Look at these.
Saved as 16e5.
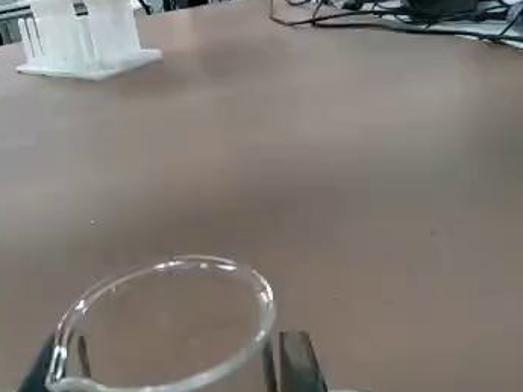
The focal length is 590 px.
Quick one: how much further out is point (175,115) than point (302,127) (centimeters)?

7.7

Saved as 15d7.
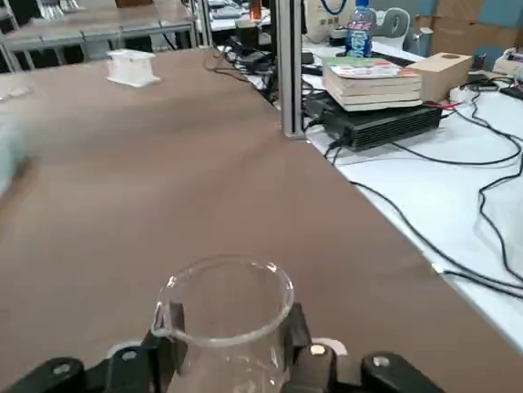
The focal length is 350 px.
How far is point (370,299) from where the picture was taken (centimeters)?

43.2

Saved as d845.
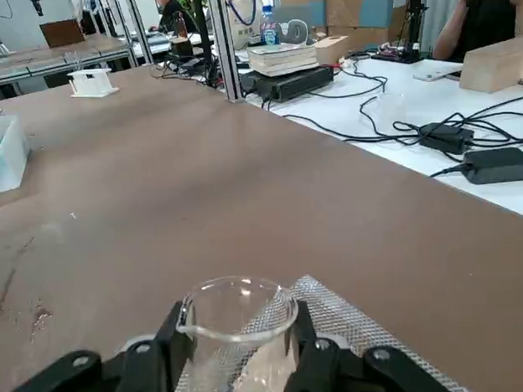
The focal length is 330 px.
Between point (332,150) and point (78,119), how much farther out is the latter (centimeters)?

49.8

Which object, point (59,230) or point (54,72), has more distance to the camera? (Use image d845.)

point (54,72)

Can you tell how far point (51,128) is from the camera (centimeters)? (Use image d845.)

112.4

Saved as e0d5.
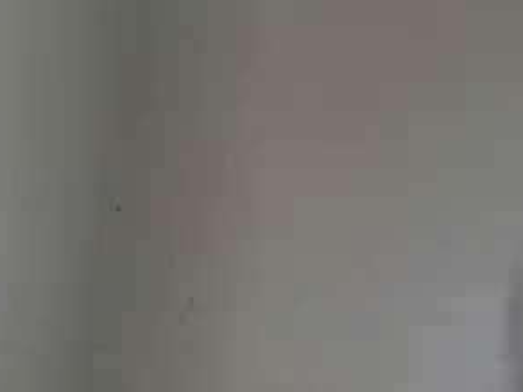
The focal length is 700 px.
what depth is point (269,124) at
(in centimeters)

56.5

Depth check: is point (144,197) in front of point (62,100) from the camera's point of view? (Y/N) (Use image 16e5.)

Y.

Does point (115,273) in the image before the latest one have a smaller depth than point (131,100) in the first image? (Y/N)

Y.

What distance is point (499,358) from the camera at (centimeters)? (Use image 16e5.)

19.0

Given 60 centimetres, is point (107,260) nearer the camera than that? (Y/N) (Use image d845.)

Y.

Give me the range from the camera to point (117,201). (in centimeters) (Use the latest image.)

56.1

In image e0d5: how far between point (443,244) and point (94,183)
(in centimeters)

28.7

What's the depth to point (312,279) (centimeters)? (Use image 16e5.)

24.1

